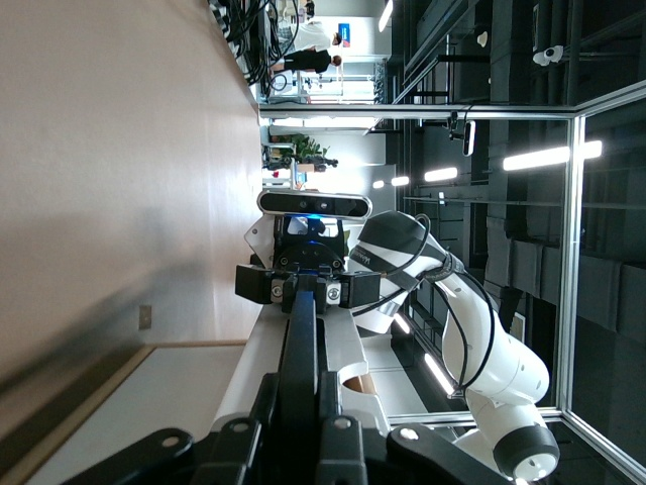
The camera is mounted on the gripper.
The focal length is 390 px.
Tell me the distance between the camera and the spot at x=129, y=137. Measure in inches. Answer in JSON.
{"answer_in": 14.0}
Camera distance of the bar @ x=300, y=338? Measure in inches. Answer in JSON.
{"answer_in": 6.6}
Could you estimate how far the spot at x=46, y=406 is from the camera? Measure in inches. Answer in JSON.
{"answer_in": 9.1}
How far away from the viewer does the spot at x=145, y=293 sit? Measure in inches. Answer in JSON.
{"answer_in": 15.0}
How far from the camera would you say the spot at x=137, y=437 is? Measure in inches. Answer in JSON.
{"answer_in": 9.3}
